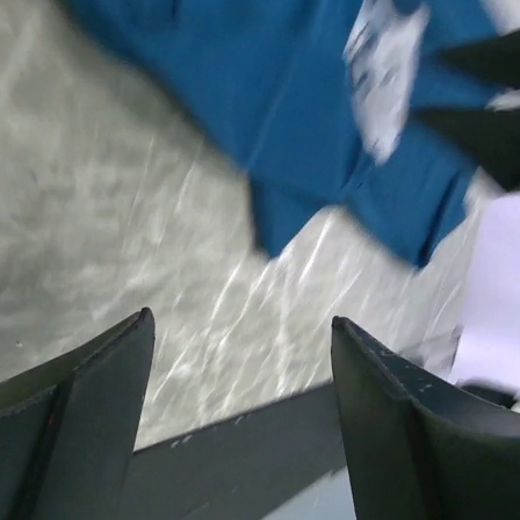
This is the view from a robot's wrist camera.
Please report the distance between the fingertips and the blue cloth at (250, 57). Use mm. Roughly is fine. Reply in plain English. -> Something like 180 mm.
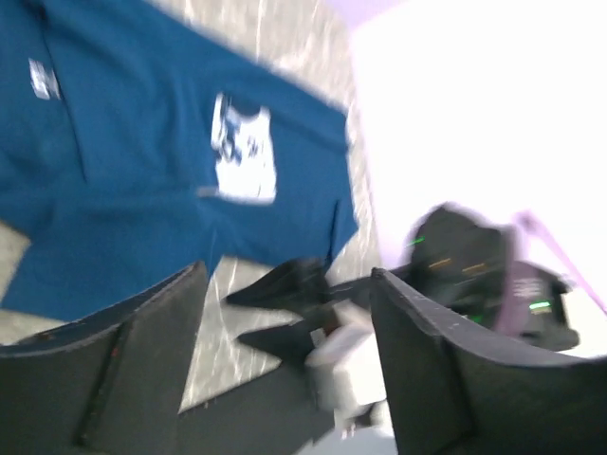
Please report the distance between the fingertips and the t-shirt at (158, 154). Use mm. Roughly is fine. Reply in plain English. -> Something like 276 mm.
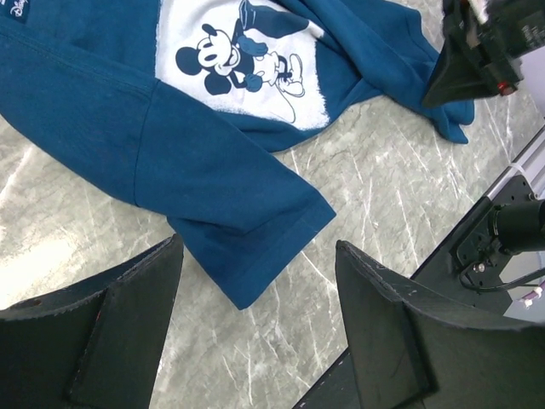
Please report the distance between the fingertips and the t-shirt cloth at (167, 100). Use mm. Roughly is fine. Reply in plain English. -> Something like 173 mm.
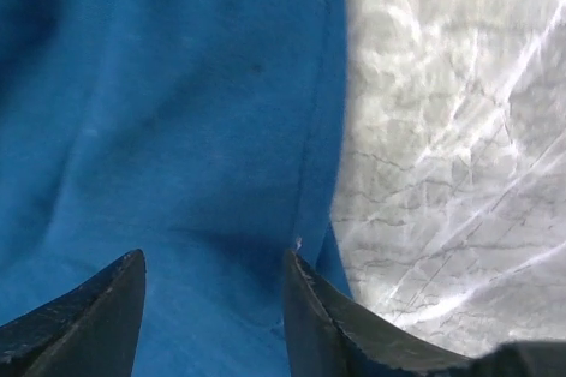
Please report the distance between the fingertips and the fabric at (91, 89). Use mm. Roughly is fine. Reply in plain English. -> Something like 73 mm.
